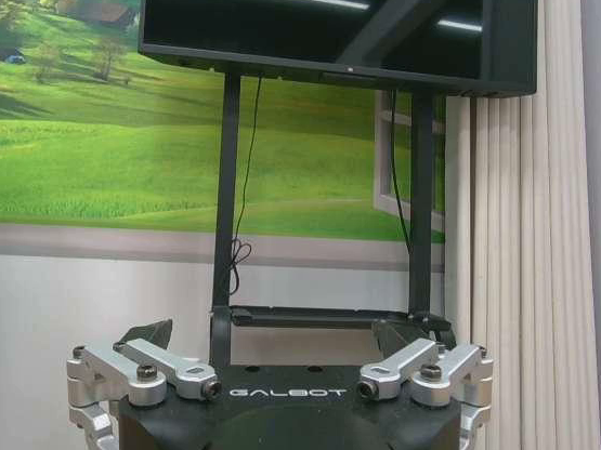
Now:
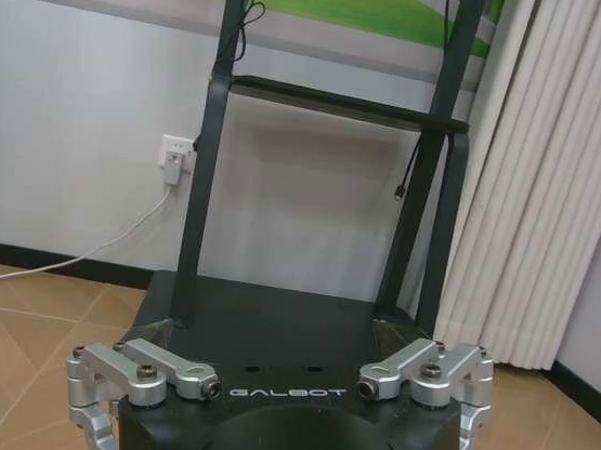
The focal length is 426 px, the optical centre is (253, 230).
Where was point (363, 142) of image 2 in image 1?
[355, 332]
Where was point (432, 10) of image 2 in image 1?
[388, 214]
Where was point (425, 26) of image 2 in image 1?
[385, 226]
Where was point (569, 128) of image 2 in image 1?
[533, 297]
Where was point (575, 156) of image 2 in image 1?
[548, 321]
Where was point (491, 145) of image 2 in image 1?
[471, 323]
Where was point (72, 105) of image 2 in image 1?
[79, 343]
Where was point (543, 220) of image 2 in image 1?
[541, 384]
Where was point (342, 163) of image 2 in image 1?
[341, 356]
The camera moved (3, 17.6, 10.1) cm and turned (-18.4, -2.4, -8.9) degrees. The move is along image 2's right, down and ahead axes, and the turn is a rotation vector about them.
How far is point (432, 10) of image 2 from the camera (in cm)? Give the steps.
In image 1: (388, 214)
Lens distortion: small
With the camera's turn undone = (388, 214) rotated by (18.4, 2.4, 8.9) degrees = (429, 95)
Parallax in y = 95 - 10 = 85 px
Pixels from centre = 95 - 230 = -135 px
Depth = (focal length * move down - pixels from centre * move ahead) / parallax = (426 * 17.6 - (-135) * 10.1) / 85 = (7497.6 - (-1363.5)) / 85 = 8861.1 / 85 = 104.2 cm
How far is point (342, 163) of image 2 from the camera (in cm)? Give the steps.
In image 1: (341, 356)
Lens distortion: small
With the camera's turn undone = (341, 356) rotated by (18.4, 2.4, 8.9) degrees = (346, 230)
Parallax in y = 230 - 163 = 67 px
Pixels from centre = 230 - 230 = 0 px
Depth = (focal length * move down - pixels from centre * move ahead) / parallax = (426 * 17.6 - 0 * 10.1) / 67 = (7497.6 - 0) / 67 = 7497.6 / 67 = 111.9 cm
